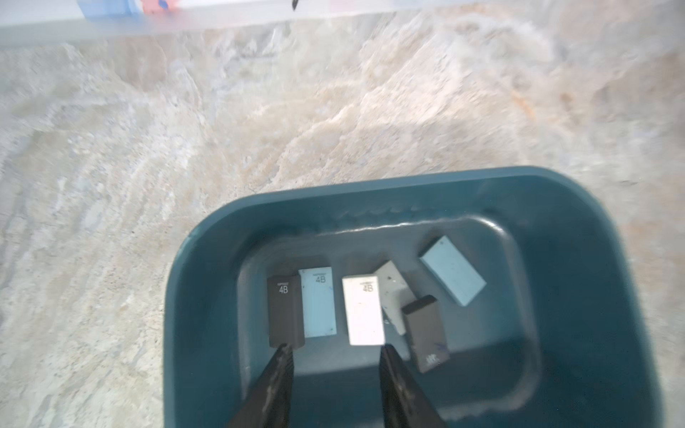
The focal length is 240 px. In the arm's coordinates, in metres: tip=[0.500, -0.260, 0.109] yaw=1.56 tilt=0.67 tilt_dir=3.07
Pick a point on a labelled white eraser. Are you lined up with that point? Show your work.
Labelled white eraser: pixel (360, 286)
Spot straight below the gripper: (333, 316)
Offset right in the image ≈ 0.019 m
Offset up in the image ≈ 0.019 m
Image right, in the arm's axes = (cos(yaw), sin(yaw)) = (cos(1.56), sin(1.56)) = (0.011, 1.000)
Image up, in the arm's axes = (-sin(yaw), cos(yaw)) = (-1.000, 0.011)
Move = offset right * image right + offset up * image up = 0.019 * (0.011, 1.000) + 0.019 * (-1.000, 0.011) = (-0.019, 0.019) m
Goal = tip + move = (0.500, -0.260) + (-0.019, 0.019) = (0.481, -0.241) m
Distance to move = sqrt((-0.019)^2 + 0.019^2) = 0.027 m
Lined up (within 0.02 m)? 0.027 >= 0.02, so no
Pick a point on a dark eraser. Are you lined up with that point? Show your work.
Dark eraser: pixel (284, 287)
Spot straight below the gripper: (333, 316)
Offset right in the image ≈ -0.034 m
Offset up in the image ≈ 0.019 m
Image right, in the arm's axes = (cos(yaw), sin(yaw)) = (cos(1.56), sin(1.56)) = (0.011, 1.000)
Image up, in the arm's axes = (-sin(yaw), cos(yaw)) = (-1.000, 0.011)
Move = offset right * image right + offset up * image up = -0.034 * (0.011, 1.000) + 0.019 * (-1.000, 0.011) = (-0.019, -0.034) m
Goal = tip + move = (0.500, -0.260) + (-0.019, -0.034) = (0.481, -0.294) m
Distance to move = sqrt((-0.019)^2 + (-0.034)^2) = 0.039 m
Lined up (within 0.02 m)? 0.039 >= 0.02, so no
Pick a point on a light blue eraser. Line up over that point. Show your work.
Light blue eraser: pixel (446, 262)
Spot straight below the gripper: (333, 316)
Offset right in the image ≈ 0.084 m
Offset up in the image ≈ 0.034 m
Image right, in the arm's axes = (cos(yaw), sin(yaw)) = (cos(1.56), sin(1.56)) = (0.011, 1.000)
Image up, in the arm's axes = (-sin(yaw), cos(yaw)) = (-1.000, 0.011)
Move = offset right * image right + offset up * image up = 0.084 * (0.011, 1.000) + 0.034 * (-1.000, 0.011) = (-0.033, 0.084) m
Goal = tip + move = (0.500, -0.260) + (-0.033, 0.084) = (0.467, -0.176) m
Distance to move = sqrt((-0.033)^2 + 0.084^2) = 0.090 m
Lined up already (within 0.02 m)? 0.090 >= 0.02, so no
